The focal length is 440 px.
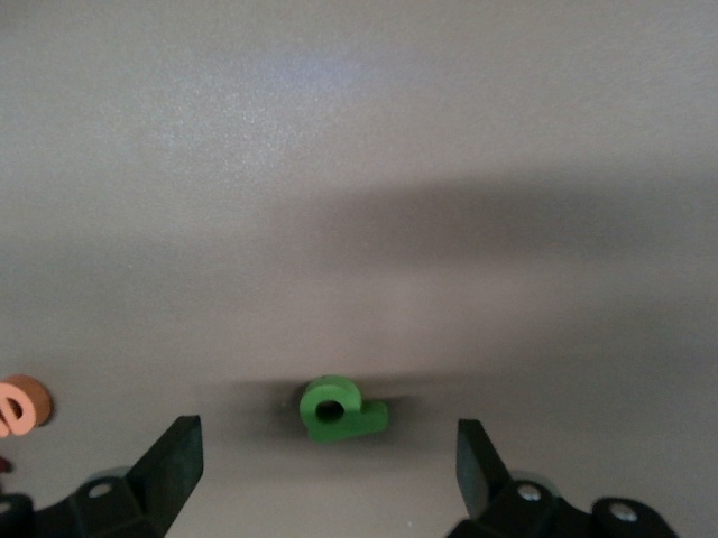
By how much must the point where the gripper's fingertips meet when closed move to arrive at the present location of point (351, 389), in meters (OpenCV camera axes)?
(0.007, -0.014, 0.004)

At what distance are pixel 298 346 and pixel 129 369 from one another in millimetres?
75

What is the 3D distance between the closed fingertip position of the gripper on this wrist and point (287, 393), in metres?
0.03

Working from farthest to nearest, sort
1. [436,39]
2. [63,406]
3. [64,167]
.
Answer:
1. [63,406]
2. [64,167]
3. [436,39]

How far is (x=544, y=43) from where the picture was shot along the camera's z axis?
14.1 centimetres

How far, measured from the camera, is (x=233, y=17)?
0.15 meters

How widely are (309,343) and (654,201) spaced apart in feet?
0.44

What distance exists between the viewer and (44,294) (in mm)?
180

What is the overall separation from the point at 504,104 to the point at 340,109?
56 mm

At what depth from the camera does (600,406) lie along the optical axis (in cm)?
16.7

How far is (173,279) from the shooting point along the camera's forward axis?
17.2 cm

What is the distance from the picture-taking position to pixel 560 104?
0.474 ft

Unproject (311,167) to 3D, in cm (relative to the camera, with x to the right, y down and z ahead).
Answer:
(-1.8, -3.7, 15.7)

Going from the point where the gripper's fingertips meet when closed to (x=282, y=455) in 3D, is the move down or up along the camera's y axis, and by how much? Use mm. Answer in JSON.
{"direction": "down", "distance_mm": 20}

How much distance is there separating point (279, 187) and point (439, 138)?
6.0cm

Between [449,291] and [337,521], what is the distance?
0.381ft

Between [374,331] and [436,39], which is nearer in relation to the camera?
[436,39]

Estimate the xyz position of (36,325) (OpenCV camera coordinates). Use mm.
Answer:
(-139, 23, 183)

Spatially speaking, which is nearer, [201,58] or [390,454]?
[201,58]

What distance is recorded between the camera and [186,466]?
0.448 feet

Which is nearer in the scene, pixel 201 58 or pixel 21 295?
pixel 201 58

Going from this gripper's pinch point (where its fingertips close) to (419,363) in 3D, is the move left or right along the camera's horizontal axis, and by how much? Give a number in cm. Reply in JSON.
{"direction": "right", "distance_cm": 3.3}

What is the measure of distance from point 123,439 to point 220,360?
0.06 metres

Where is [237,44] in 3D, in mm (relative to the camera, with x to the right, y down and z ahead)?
(-43, -79, 150)

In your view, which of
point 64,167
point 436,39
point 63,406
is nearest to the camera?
point 436,39

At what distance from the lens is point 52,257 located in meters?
0.17

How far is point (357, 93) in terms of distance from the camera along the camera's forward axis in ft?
0.49
